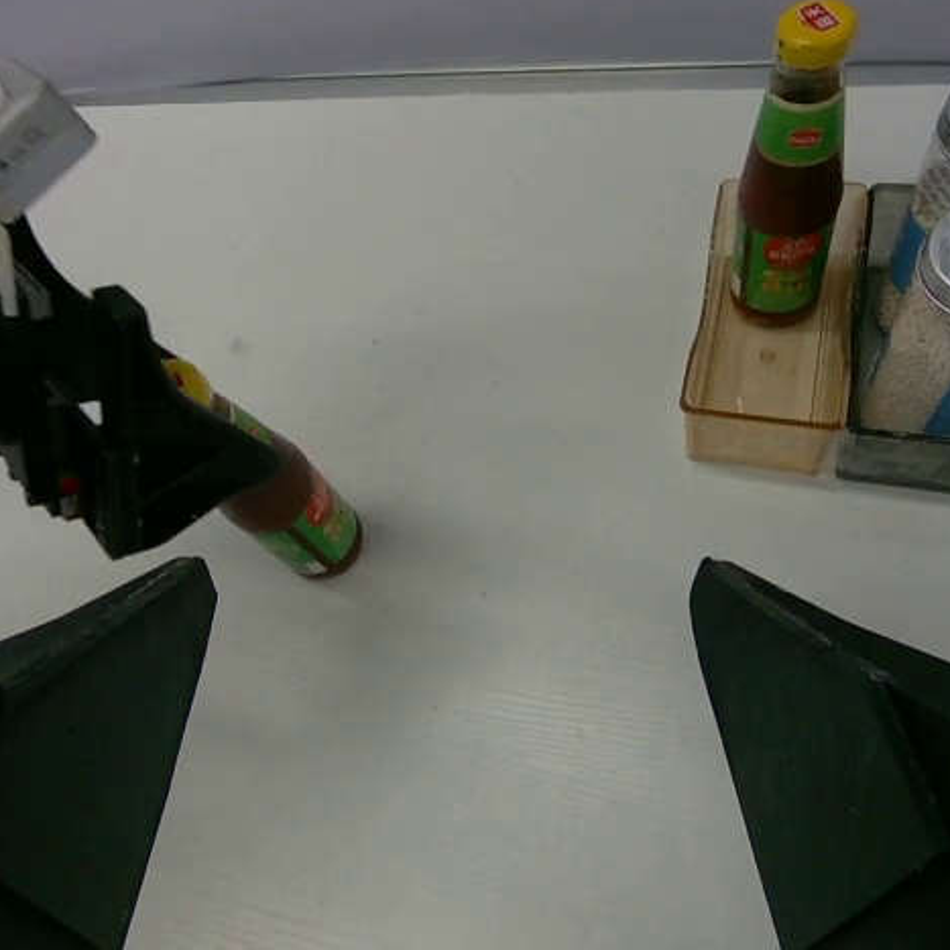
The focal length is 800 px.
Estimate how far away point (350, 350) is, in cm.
56.5
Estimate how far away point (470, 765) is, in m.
0.423
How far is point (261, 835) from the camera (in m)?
0.434
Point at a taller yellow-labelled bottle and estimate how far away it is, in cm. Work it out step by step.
Position in the image: (790, 188)
Opposite edges: (748, 156), (841, 165)
Size in the image = √((841 − 748)² + (165 − 156)²) = 93 px
Actual size ≈ 4.4 cm
Distance from the camera = focal length × actual size ÷ size in the image = 800 × 4.4 ÷ 93 = 37.8 cm
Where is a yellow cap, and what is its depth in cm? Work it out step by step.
Position in the image: (816, 29)
Opposite edges: (776, 33), (853, 33)
Size in the image = 853 − 776 = 77 px
Actual size ≈ 3.1 cm
Distance from the camera = focal length × actual size ÷ size in the image = 800 × 3.1 ÷ 77 = 32.2 cm
